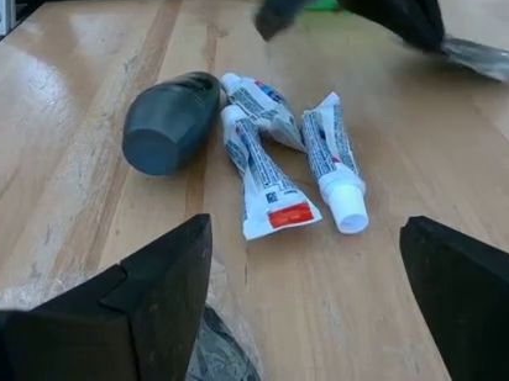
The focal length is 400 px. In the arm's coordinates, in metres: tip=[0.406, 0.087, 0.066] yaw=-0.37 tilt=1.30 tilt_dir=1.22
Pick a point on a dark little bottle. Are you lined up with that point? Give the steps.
Dark little bottle: at (168, 123)
Where the gripper would land if it went straight down: (307, 358)
Offset right in the image ~ -0.063 m
Offset up in the image ~ 0.102 m
Image right, in the arm's axes = (cos(yaw), sin(yaw)) = (cos(-0.37), sin(-0.37)) = (0.932, -0.362)
Image up, in the arm's axes = (-sin(yaw), cos(yaw)) = (0.362, 0.932)
Move = offset right * image right + offset up * image up = -0.063 * (0.932, -0.362) + 0.102 * (0.362, 0.932) = (-0.022, 0.118) m
Target = tip + move = (0.406, 0.087) + (-0.022, 0.118) = (0.384, 0.205) m
Distance to move = sqrt((-0.022)**2 + 0.118**2) = 0.120 m
Lined up (within 0.02 m)? 0.120 >= 0.02, so no
